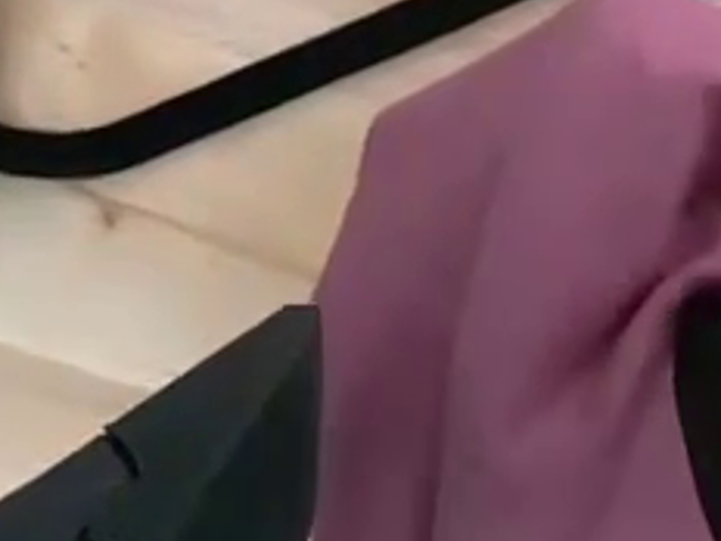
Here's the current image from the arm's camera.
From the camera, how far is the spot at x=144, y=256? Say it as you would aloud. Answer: Two hundred seventy-two millimetres.
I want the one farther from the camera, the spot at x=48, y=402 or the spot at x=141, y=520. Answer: The spot at x=48, y=402.
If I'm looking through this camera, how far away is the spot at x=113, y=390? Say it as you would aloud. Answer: Two hundred seventy-nine millimetres.
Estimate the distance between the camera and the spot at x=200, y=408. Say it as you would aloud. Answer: Eighty-two millimetres.
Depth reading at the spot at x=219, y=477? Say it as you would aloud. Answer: Seventy-two millimetres.
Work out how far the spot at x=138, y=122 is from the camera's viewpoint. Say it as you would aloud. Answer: Two hundred sixty-four millimetres.
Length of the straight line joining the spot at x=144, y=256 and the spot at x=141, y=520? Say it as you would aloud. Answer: Two hundred eleven millimetres.
